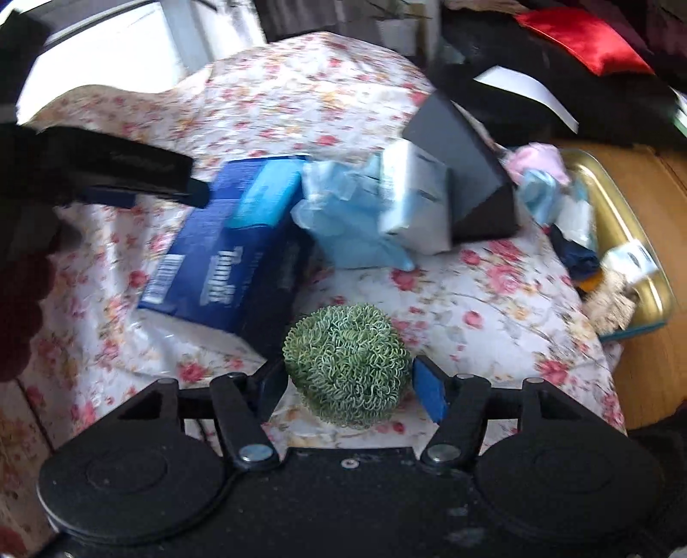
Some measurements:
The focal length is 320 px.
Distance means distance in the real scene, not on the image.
Q: Tell me how far it is between the point at (175,165) and the point at (99,120). No need to be exact.
A: Straight line: 37 cm.
Q: What is the distance between the point at (452,297) and the point at (387,150), measured point to point? No need to be exact.
A: The distance is about 12 cm.
Q: Taking depth into account, what's the distance between the point at (312,374) and the point at (606,380)? No need to be exact.
A: My estimate is 21 cm.
Q: Quick one: the point at (312,374) or the point at (387,150), which is farther out from the camera?
A: The point at (387,150).
Q: Which has the larger depth value, the point at (99,120) or the point at (606,380)?
A: The point at (99,120) is farther.
Q: i need the depth for the point at (175,165)
No need to be exact.
A: It's roughly 12 cm from the lens.
